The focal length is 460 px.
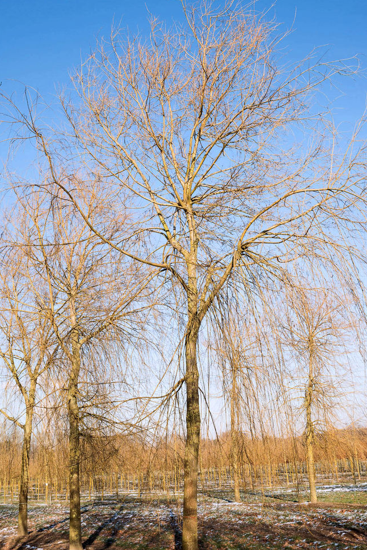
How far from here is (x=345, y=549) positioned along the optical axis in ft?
25.4

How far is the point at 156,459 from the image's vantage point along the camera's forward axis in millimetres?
4866

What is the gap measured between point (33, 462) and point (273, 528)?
239 inches

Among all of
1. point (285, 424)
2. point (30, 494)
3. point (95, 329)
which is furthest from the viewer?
point (30, 494)

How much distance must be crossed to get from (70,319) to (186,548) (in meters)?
3.36

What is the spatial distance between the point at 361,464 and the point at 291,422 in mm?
47287

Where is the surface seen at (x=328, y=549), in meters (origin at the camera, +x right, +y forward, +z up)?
(2.51, 7.89, -4.73)

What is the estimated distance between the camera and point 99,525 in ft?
41.8

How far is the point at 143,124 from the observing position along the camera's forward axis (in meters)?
5.47

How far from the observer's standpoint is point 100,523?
1314 centimetres

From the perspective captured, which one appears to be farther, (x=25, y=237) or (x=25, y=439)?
(x=25, y=439)

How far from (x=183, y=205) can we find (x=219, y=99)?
1275 millimetres

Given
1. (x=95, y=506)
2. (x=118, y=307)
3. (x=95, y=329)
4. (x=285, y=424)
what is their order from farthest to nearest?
(x=95, y=506) → (x=95, y=329) → (x=118, y=307) → (x=285, y=424)

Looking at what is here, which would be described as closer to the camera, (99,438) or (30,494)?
(99,438)

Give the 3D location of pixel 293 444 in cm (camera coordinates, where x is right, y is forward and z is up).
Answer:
(79, 329, -122)

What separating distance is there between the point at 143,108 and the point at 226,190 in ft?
4.71

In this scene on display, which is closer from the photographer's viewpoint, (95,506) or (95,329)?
(95,329)

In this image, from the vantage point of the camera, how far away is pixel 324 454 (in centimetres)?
1606

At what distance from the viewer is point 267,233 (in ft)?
15.0

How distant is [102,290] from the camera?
574cm

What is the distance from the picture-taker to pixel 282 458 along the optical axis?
418 cm

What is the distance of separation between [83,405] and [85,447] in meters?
1.09

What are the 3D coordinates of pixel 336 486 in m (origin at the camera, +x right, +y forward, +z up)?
(7.93, 23.79, -10.99)
